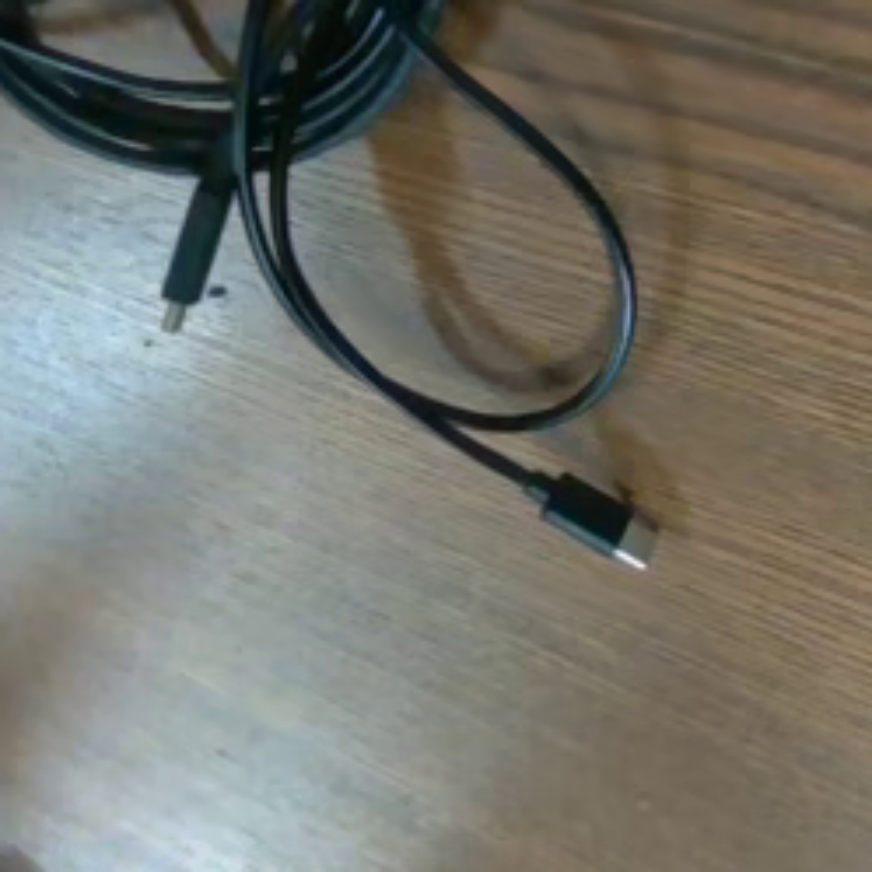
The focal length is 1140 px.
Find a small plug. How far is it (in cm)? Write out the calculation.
Position in the image: (597, 520)
Endpoints: (531, 487), (653, 548)
Apparent size = √((653 - 531)² + (548 - 487)²) = 136 px
Physical size ≈ 2.7 cm
Depth = focal length × physical size / apparent size = 1140 × 2.7 / 136 = 22.6 cm
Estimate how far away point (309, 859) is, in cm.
31.2
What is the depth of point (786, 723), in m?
0.22
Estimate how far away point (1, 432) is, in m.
0.32
